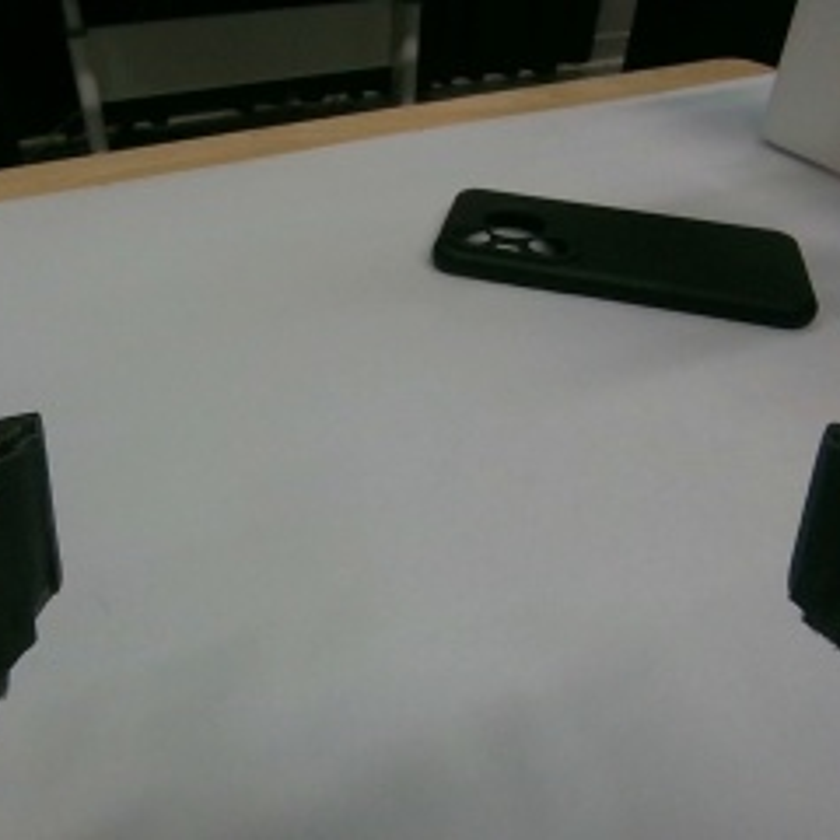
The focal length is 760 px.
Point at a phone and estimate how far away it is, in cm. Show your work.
Location: (694, 267)
Edge pixels: (445, 225), (811, 284)
Size in pixels = sqrt((811 - 445)^2 + (284 - 225)^2) = 371 px
Physical size ≈ 16.1 cm
Depth = focal length * physical size / size in pixels = 760 * 16.1 / 371 = 33.0 cm
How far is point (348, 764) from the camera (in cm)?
17.4
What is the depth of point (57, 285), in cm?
33.2
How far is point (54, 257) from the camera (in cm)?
35.0
